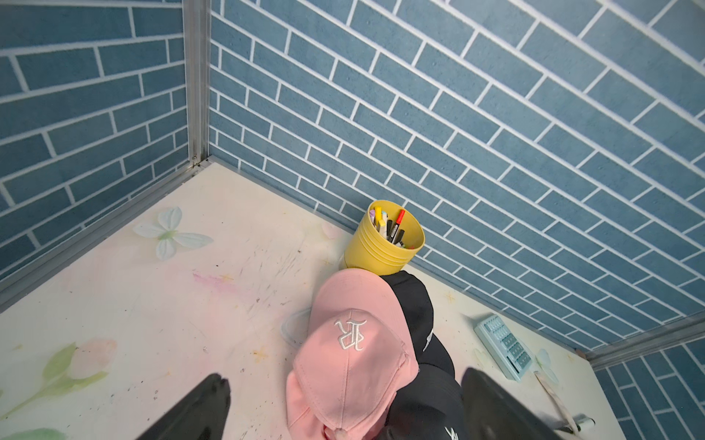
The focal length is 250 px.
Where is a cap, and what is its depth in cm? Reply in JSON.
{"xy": [356, 362], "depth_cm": 30.5}
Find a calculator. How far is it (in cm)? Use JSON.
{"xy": [510, 353], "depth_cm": 55.2}
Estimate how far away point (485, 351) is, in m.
0.55
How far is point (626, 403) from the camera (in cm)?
61.6
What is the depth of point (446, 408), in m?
0.37
